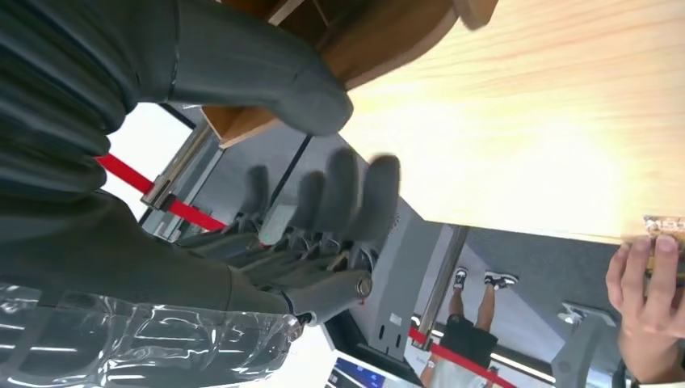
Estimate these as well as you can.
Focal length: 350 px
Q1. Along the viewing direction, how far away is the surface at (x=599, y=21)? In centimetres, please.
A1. about 18.2 centimetres

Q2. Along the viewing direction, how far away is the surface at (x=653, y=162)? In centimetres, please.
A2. about 24.5 centimetres

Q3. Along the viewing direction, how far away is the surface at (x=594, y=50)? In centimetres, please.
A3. about 19.6 centimetres

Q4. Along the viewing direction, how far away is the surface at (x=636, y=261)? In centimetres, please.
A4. about 32.1 centimetres

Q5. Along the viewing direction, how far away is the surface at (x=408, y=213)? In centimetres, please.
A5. about 130.2 centimetres

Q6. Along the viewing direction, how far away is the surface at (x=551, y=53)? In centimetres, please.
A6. about 20.9 centimetres

